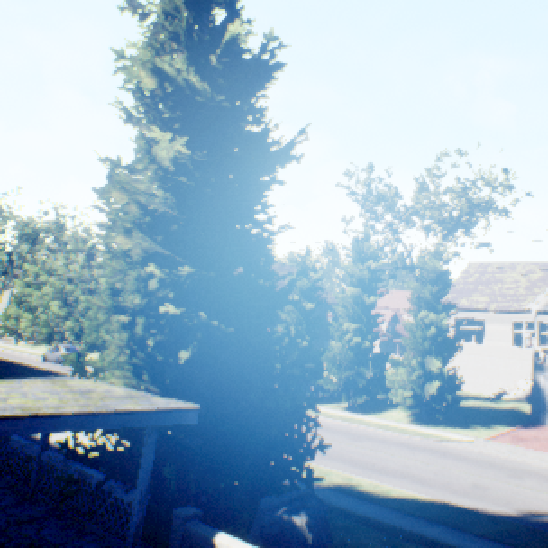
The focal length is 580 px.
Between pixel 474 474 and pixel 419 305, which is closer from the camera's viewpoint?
pixel 474 474

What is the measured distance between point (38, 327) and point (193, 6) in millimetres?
62126

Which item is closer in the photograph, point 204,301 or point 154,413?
point 154,413

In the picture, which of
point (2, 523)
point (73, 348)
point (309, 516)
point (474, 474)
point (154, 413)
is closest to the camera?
point (154, 413)

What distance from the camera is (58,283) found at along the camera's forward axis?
72387 millimetres

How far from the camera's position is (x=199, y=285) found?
14.7 metres

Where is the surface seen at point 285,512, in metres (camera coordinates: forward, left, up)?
(14.05, -0.42, -5.28)

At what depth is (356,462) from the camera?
23.3 m

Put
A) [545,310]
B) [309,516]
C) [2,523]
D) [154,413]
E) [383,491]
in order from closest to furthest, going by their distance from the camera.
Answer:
[154,413], [309,516], [2,523], [383,491], [545,310]

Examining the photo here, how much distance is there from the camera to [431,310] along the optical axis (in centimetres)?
3498

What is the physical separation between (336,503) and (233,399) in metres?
4.21

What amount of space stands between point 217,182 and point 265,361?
5.36 meters

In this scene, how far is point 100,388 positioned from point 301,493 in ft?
17.1

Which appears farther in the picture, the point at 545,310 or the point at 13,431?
the point at 545,310

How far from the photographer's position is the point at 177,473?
48.5ft

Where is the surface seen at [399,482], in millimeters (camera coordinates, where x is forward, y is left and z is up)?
(20574, -4470, -7051)

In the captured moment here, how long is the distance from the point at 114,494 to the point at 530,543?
10.0 metres

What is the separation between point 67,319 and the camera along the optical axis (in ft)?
238

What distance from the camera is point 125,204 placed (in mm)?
16151

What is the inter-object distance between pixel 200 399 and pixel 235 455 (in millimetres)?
1710

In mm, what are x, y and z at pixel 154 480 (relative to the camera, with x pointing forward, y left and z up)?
(15032, 2608, -4684)

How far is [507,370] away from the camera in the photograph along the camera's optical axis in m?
40.6

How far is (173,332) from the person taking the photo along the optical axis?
15.0m
